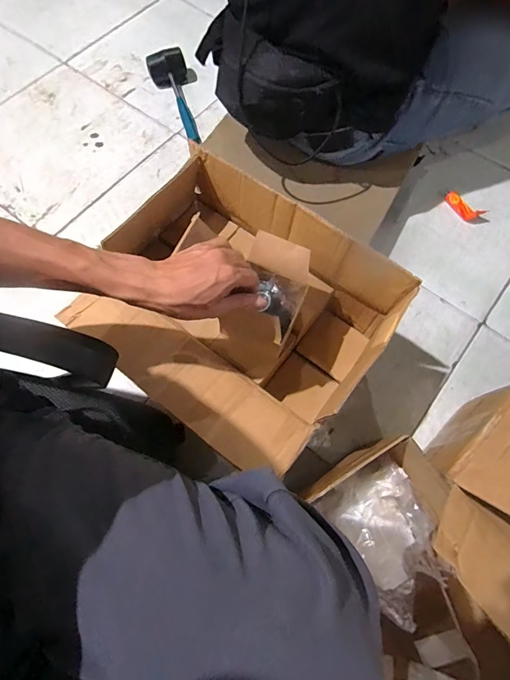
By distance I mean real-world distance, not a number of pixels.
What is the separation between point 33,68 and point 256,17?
2.383 feet

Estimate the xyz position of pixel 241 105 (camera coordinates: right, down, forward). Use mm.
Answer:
(-22, -386, 603)

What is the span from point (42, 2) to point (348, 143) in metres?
1.003

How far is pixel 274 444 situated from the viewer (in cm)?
45.9

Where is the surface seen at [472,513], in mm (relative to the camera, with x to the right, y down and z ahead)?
(256, 205, 433)

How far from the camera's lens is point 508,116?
0.864 m

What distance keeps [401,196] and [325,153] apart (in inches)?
8.71

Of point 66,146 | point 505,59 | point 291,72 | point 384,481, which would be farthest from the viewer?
point 66,146

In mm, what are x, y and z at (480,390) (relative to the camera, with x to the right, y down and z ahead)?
(395, 88, 646)

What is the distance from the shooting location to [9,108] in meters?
0.889

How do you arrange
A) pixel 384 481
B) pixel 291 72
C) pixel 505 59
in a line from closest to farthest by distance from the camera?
pixel 384 481 → pixel 291 72 → pixel 505 59

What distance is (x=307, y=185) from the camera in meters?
0.725

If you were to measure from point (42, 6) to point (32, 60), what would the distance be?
0.621 feet

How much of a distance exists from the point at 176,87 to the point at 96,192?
33.5 cm

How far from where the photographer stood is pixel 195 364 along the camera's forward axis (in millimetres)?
501

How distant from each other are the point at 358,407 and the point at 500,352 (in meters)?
0.287

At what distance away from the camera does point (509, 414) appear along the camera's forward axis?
0.487m

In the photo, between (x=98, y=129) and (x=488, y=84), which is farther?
(x=98, y=129)

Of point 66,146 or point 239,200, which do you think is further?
point 66,146

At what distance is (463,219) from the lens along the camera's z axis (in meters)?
0.772

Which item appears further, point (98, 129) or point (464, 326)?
point (98, 129)

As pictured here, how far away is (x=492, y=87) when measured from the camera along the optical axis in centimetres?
66.5

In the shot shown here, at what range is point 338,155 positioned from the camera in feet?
2.261
